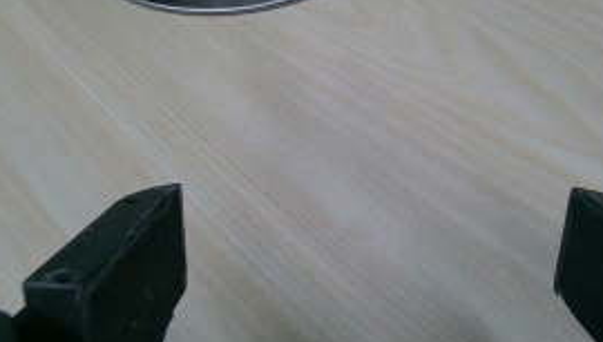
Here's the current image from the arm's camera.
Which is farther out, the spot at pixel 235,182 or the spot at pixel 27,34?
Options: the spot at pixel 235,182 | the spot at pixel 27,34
the spot at pixel 27,34
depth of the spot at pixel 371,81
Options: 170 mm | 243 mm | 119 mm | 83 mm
170 mm
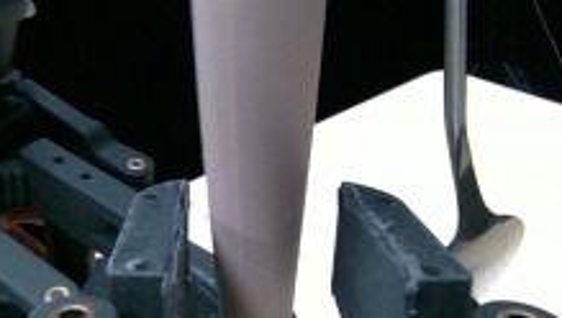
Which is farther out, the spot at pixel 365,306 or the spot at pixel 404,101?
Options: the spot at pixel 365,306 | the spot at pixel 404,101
the spot at pixel 404,101
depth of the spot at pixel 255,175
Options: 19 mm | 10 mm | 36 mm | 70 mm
70 mm
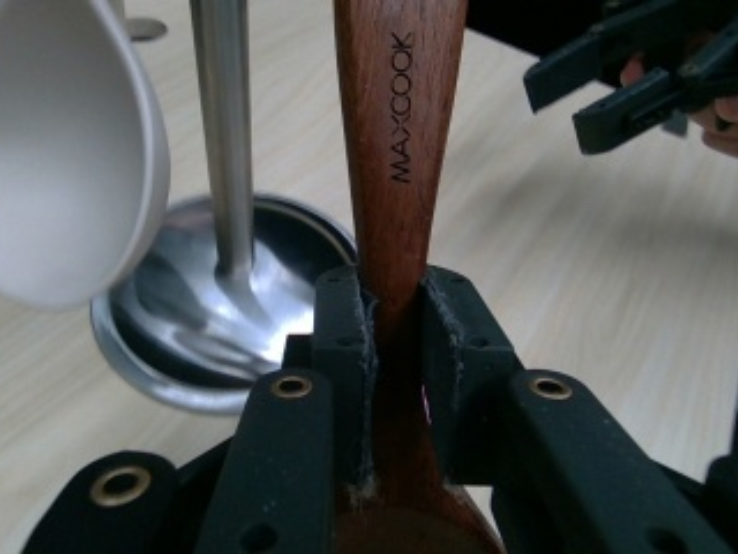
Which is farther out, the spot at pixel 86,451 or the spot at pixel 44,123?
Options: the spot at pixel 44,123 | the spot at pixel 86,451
the spot at pixel 86,451
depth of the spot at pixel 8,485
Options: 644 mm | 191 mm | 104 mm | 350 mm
191 mm
